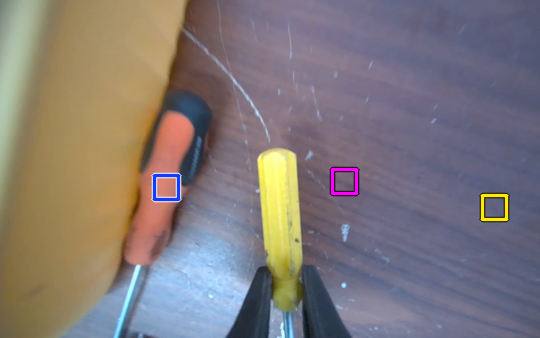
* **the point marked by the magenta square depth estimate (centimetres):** 11
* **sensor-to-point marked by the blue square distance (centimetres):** 9
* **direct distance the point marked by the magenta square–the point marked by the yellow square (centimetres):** 9
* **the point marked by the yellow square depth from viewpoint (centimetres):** 11
